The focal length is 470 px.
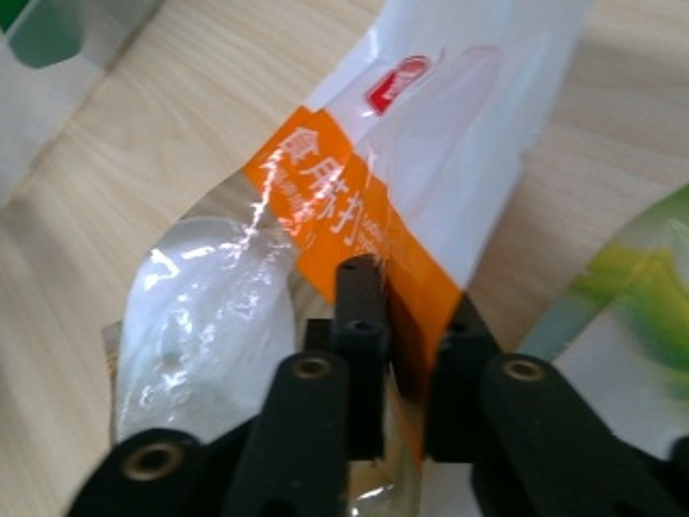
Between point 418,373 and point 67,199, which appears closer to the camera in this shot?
point 418,373

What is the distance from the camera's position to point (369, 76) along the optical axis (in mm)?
171

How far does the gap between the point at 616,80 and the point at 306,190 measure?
10.4 cm

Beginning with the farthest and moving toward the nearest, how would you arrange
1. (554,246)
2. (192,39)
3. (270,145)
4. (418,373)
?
1. (192,39)
2. (270,145)
3. (554,246)
4. (418,373)

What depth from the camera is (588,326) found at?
107mm

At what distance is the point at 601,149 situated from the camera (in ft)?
0.469

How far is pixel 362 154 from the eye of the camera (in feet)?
0.444

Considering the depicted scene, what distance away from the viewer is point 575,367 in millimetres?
103

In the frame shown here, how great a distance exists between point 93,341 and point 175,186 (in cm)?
8.2

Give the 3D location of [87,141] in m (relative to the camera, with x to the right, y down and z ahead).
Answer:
(-0.146, -0.067, 0.265)

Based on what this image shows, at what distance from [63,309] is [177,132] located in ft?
0.345

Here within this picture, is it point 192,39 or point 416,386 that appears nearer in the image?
point 416,386

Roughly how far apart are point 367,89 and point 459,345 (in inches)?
4.70

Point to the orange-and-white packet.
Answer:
[395, 184]

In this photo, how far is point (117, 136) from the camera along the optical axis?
0.254m

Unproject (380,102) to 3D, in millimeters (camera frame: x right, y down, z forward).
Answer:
(12, -54, 161)

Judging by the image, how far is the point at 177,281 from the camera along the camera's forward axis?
148 mm

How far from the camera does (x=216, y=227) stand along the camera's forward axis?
0.500 ft
